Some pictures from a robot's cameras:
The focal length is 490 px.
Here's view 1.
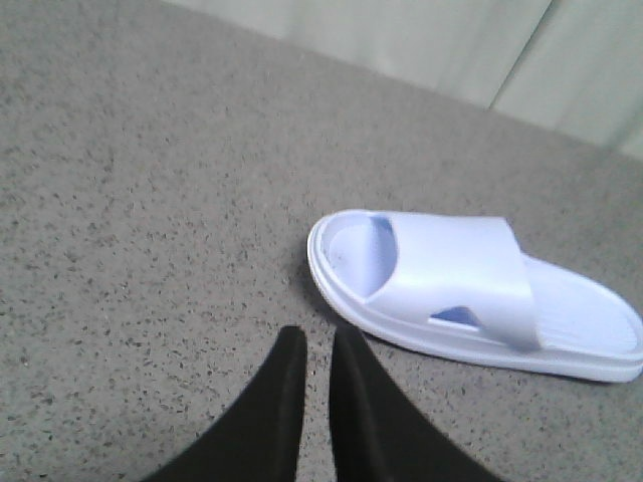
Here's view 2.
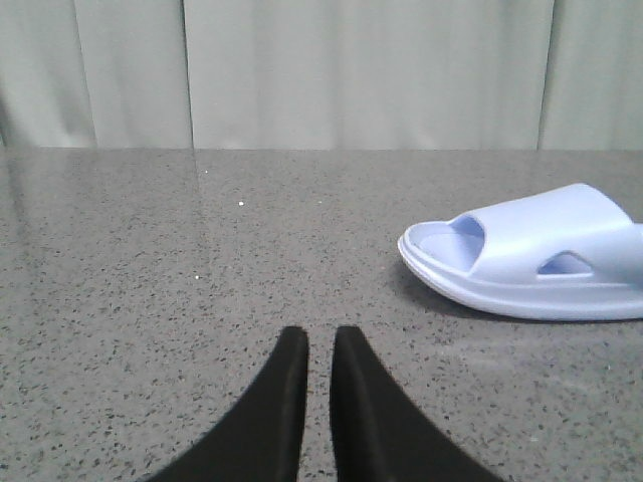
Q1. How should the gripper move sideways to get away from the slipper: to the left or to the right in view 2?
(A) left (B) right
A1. (A) left

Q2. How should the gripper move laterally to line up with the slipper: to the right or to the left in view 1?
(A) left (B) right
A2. (B) right

